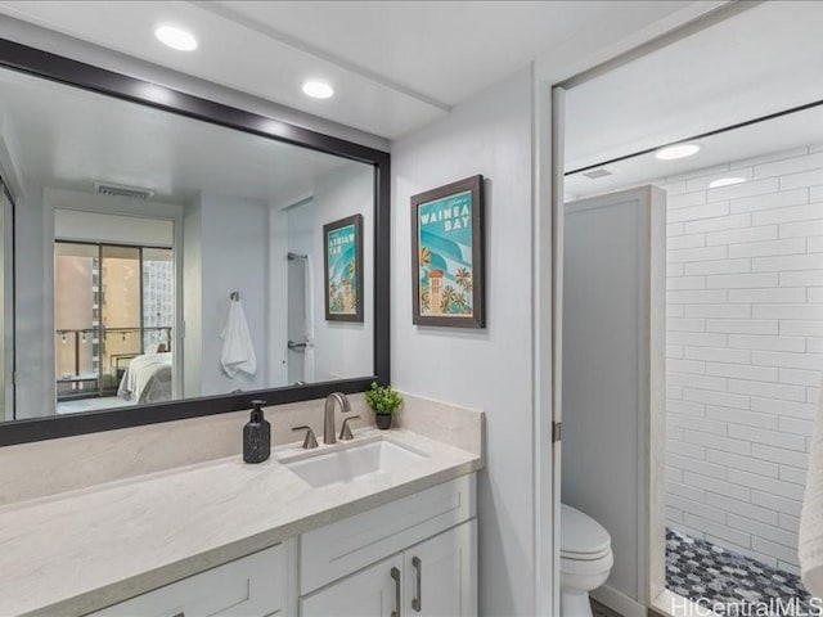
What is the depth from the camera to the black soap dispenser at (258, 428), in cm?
154.5
